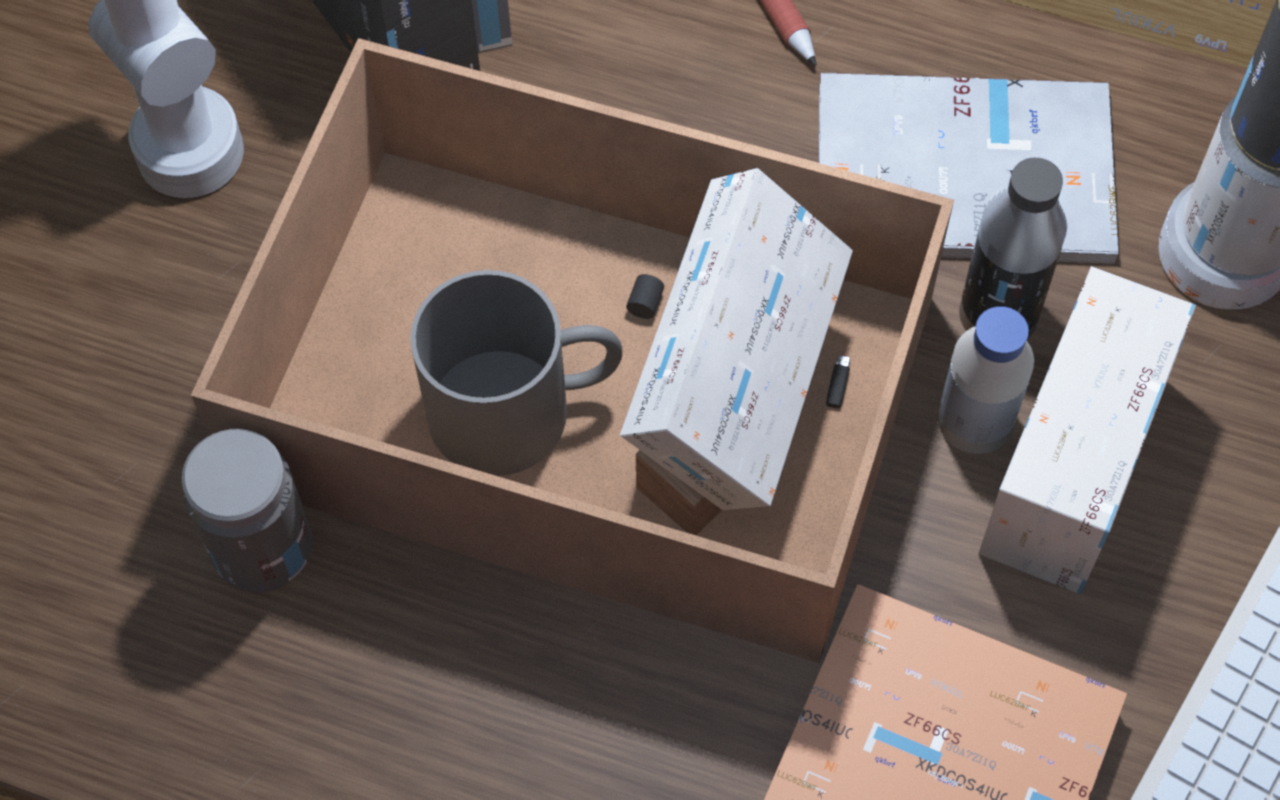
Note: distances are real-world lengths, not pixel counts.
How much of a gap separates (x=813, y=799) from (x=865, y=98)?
0.485 metres

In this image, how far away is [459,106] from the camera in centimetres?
138.1

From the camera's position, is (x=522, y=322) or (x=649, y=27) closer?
(x=522, y=322)

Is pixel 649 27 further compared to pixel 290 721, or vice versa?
pixel 649 27

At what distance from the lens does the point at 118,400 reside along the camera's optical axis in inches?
54.51

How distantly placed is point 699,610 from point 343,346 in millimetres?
293

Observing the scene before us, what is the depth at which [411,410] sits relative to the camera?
137.6 cm

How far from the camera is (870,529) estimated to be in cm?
134.1

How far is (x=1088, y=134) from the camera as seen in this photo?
4.764 feet

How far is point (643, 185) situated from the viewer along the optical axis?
139.3cm

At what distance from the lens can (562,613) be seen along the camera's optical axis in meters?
1.318

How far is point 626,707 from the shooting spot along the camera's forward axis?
129.1 centimetres

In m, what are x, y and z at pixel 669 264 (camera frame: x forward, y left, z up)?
(1.422, -0.019, 0.088)

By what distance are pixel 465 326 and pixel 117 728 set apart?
316mm

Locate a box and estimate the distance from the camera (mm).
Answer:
(738, 342), 1266 mm

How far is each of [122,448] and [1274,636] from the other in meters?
0.708

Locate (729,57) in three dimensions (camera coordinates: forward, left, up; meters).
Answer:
(1.499, -0.061, 0.233)

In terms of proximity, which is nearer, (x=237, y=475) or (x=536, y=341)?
(x=237, y=475)
